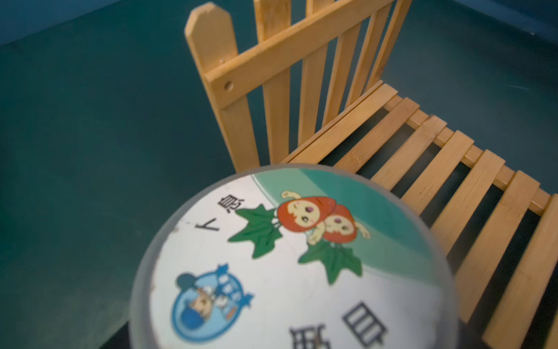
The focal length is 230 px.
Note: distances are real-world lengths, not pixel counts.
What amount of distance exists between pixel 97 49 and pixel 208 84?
368mm

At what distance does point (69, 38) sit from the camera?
0.371 m

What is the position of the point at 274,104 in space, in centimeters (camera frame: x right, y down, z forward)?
(-0.3, -4.6, 16.2)

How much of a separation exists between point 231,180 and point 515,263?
0.258 m

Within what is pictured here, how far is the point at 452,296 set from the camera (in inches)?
2.52

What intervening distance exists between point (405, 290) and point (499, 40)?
1.572 ft

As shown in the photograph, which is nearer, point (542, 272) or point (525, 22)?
point (542, 272)

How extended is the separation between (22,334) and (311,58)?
0.963 feet

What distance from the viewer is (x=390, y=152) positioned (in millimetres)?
253

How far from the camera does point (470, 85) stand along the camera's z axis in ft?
1.006

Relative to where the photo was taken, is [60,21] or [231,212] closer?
[231,212]

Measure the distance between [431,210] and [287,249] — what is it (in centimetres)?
21.0

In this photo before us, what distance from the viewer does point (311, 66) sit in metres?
0.163

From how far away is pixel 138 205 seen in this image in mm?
240

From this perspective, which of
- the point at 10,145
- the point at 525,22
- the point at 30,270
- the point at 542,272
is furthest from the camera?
the point at 525,22

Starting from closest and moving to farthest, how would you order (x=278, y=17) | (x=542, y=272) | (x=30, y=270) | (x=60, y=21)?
(x=278, y=17) < (x=542, y=272) < (x=30, y=270) < (x=60, y=21)

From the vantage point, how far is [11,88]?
1.043 feet

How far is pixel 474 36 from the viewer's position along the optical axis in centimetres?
35.2

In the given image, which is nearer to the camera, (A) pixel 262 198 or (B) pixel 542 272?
(A) pixel 262 198

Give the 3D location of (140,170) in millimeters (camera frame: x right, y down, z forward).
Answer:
(-150, -5, 258)

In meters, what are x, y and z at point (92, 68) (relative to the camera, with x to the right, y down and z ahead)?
(-0.268, -0.143, 0.336)

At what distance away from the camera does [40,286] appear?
0.209 metres

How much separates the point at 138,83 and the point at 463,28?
50.6cm
